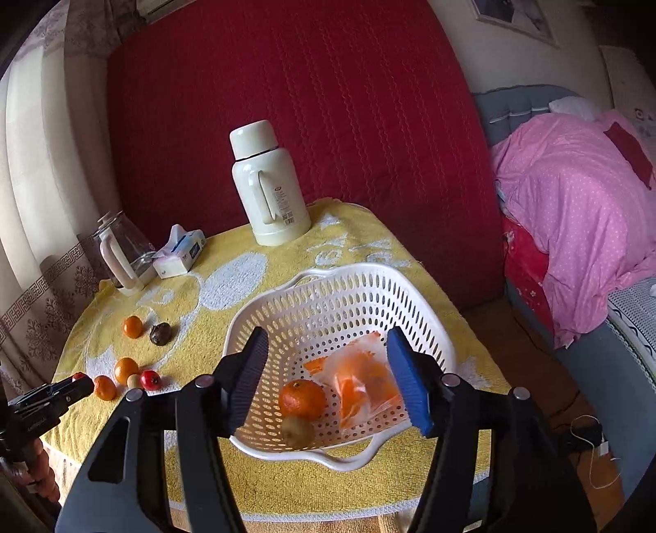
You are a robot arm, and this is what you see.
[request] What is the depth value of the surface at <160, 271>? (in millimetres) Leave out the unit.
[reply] 498
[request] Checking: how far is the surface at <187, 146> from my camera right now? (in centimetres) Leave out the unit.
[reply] 87.5
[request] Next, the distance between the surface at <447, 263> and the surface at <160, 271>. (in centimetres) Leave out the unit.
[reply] 106.2
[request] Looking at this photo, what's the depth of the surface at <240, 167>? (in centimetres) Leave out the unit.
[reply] 42.6
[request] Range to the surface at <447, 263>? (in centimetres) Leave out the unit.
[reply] 102.2
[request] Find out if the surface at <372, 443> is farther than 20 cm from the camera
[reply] No.
